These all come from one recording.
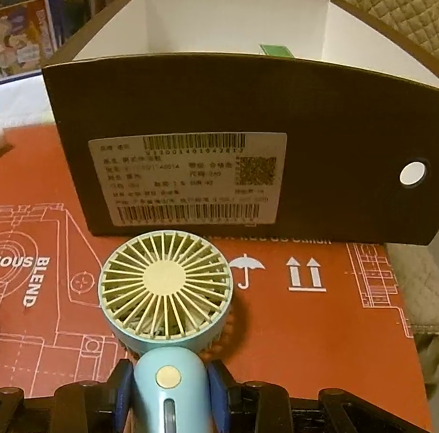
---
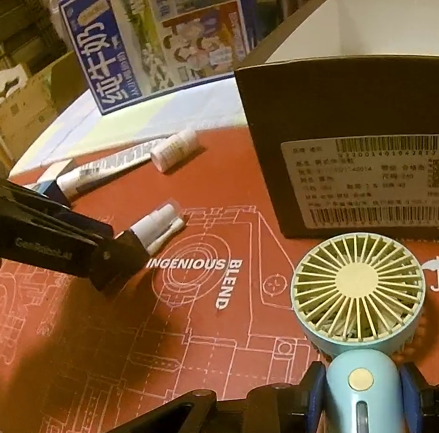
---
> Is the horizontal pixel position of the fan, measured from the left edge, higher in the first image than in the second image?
no
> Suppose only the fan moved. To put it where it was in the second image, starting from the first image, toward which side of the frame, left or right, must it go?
right
